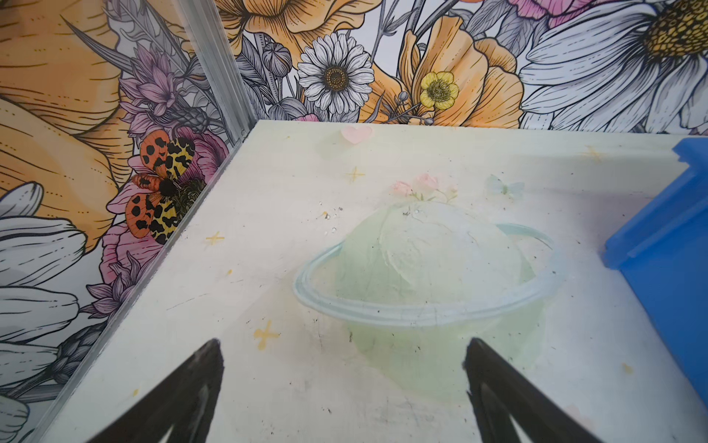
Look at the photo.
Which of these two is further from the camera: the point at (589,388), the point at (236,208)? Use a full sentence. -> Comparing the point at (589,388) with the point at (236,208), the object at greater depth is the point at (236,208).
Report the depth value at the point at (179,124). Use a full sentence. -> Measured from the camera, the point at (179,124) is 14.3 inches away.
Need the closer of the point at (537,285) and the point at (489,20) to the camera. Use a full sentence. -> Looking at the point at (537,285) and the point at (489,20), what sits nearer the lens is the point at (537,285).
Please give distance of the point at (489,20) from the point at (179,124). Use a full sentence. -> The estimated distance from the point at (179,124) to the point at (489,20) is 17.6 inches.
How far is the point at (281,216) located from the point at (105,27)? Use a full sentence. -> Measured point to point, the point at (281,216) and the point at (105,27) are 10.3 inches apart.
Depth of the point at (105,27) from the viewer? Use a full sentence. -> The point at (105,27) is at a depth of 10.4 inches.
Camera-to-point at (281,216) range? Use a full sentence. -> Along the camera's viewing axis, the point at (281,216) is 12.4 inches out.
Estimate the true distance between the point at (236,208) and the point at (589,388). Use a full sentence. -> The segment joining the point at (236,208) and the point at (589,388) has a length of 15.0 inches.
